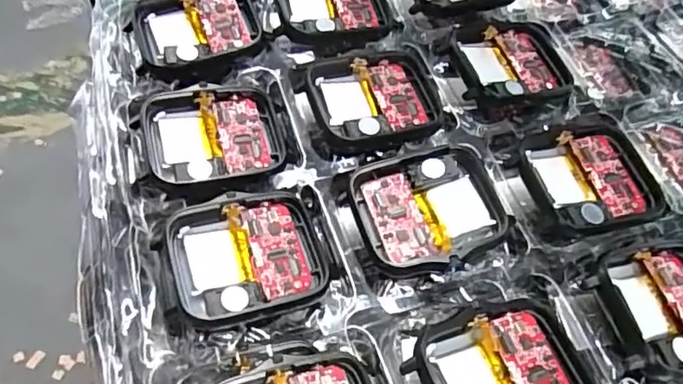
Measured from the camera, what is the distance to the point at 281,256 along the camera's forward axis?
16.7cm

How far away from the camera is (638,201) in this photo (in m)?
0.185

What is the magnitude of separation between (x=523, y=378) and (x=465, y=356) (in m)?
0.016

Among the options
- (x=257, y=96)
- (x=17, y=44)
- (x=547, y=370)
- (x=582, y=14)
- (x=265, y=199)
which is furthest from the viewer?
(x=17, y=44)

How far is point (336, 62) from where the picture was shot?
205 millimetres

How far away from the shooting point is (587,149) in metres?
0.194

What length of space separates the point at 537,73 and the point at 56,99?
119.9 cm

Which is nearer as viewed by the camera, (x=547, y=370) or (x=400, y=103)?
(x=547, y=370)

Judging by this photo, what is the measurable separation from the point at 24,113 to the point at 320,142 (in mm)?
1187

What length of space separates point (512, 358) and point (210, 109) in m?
0.124

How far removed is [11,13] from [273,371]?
4.969 ft

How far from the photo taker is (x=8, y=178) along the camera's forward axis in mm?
1105

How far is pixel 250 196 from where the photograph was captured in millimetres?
174

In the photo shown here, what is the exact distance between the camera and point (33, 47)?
1.331 m

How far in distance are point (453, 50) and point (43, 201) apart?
3.610 feet

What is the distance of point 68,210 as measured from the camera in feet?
3.672

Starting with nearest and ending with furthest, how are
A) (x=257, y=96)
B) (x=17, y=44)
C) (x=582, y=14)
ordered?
(x=257, y=96), (x=582, y=14), (x=17, y=44)

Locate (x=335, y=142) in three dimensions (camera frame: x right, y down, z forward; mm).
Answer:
(-2, -16, 186)

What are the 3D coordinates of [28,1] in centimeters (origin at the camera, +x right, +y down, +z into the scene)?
(-74.4, -45.5, 135.2)

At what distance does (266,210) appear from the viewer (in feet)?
0.575

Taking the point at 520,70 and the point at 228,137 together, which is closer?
the point at 228,137

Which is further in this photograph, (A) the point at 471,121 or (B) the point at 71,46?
(B) the point at 71,46

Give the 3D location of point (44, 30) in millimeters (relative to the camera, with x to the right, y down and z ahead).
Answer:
(-694, -378, 1326)
